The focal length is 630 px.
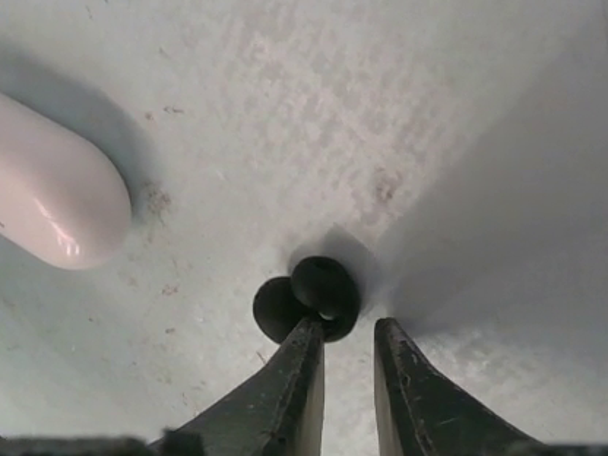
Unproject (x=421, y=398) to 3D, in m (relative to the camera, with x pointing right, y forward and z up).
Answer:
(0.017, 0.091, -0.025)

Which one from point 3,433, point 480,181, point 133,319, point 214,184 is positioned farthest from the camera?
point 3,433

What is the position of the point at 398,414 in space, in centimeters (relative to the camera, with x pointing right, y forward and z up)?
(1.3, 8.7, -2.6)

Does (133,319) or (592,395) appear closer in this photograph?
(592,395)

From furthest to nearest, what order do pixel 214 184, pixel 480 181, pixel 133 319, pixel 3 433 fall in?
1. pixel 3 433
2. pixel 133 319
3. pixel 214 184
4. pixel 480 181

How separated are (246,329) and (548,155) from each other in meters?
0.104

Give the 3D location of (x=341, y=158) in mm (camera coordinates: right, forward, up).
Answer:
(8, 131, 14)

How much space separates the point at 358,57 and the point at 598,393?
0.084 metres

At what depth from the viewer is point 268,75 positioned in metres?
0.131

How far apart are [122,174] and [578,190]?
0.119 meters

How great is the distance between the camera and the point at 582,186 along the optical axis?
0.105 meters

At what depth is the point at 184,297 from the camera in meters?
0.189

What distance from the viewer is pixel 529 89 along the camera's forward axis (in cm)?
10.2

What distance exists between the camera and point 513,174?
0.365ft

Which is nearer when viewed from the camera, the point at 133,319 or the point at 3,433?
the point at 133,319

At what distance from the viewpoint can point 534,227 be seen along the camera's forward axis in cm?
11.4

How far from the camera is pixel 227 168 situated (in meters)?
0.151

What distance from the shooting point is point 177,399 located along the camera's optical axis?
0.226 m

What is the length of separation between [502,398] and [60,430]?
0.796 feet

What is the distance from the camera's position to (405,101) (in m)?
0.116

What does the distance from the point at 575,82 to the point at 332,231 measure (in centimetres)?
6.3

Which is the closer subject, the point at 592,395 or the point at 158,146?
the point at 592,395

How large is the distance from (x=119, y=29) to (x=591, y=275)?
0.114 m
